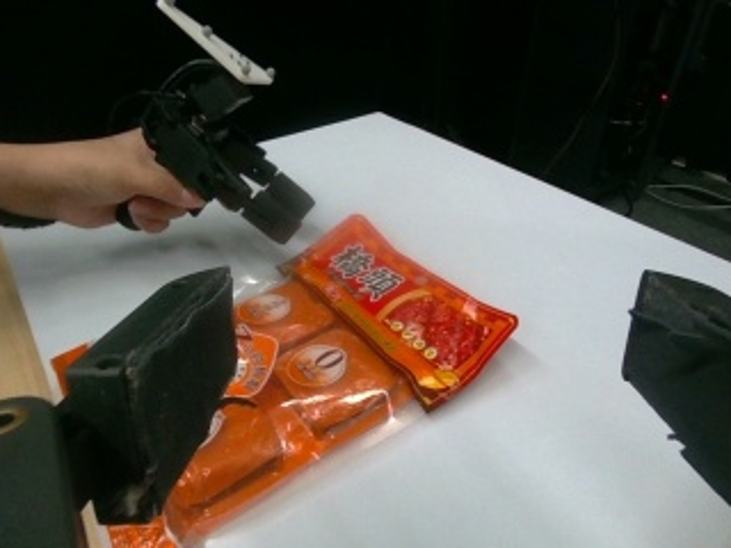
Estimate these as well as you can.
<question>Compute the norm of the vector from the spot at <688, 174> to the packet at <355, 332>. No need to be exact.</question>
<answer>217 centimeters</answer>
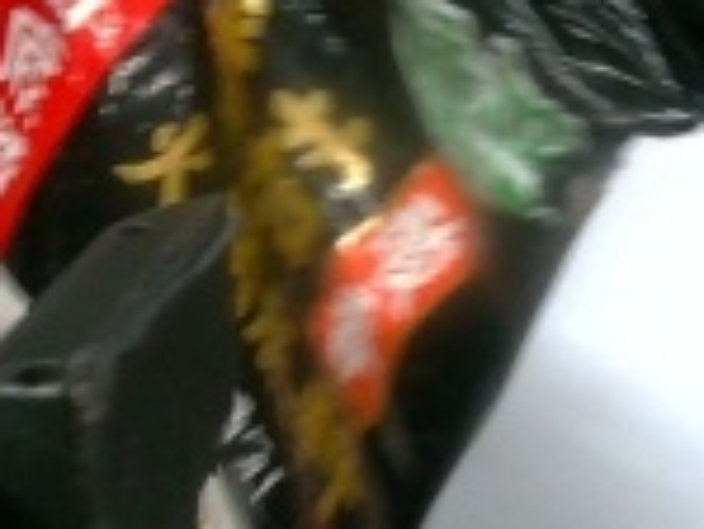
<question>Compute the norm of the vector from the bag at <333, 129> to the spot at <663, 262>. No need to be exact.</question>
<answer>30 centimeters</answer>
